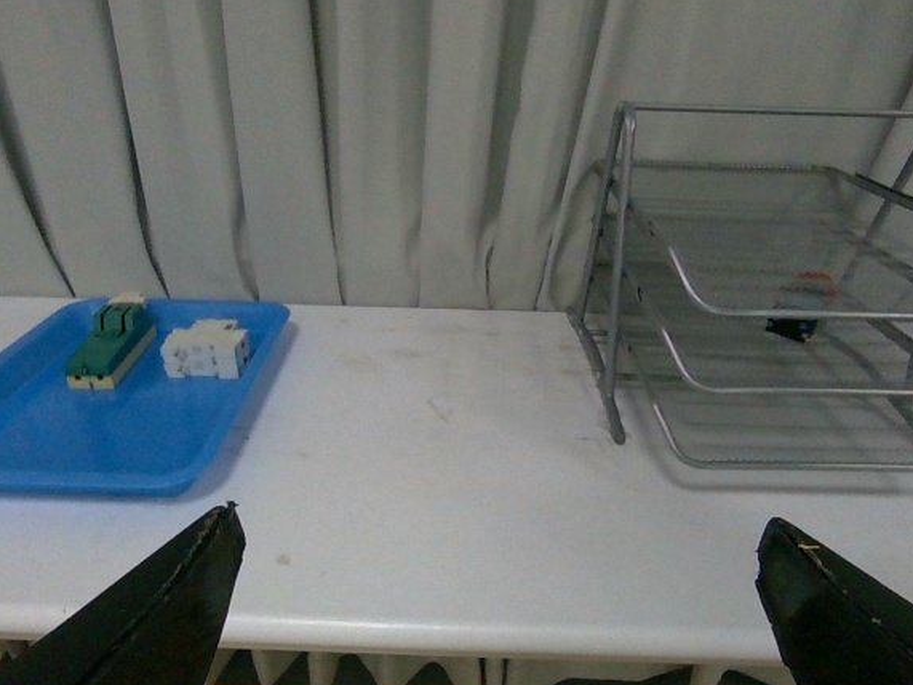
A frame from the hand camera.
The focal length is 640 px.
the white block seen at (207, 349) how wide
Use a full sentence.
The real-world width of the white block seen at (207, 349) is close to 0.083 meters.
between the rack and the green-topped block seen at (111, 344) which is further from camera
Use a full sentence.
From the camera's viewpoint, the farther of the rack and the green-topped block seen at (111, 344) is the green-topped block.
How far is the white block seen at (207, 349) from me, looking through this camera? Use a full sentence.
The distance between the camera and the white block seen at (207, 349) comes out to 0.625 meters.
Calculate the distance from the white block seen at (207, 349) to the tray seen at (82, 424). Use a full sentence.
Measured in 3D, the distance from the white block seen at (207, 349) to the tray is 0.129 meters.
